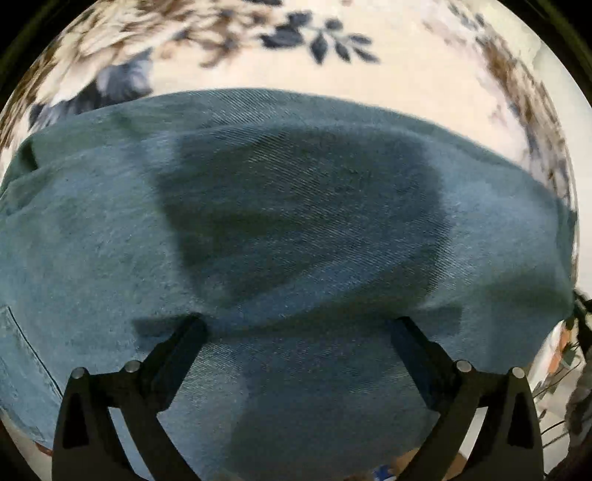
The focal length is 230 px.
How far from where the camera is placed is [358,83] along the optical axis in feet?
0.390

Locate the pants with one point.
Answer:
[296,221]

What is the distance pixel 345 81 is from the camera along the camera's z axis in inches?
4.63

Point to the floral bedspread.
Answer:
(407, 55)

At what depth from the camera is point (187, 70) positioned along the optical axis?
100 mm

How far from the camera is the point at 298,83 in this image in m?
0.114

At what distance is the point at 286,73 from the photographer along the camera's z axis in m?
0.113

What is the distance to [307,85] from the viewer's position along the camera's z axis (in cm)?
11.5
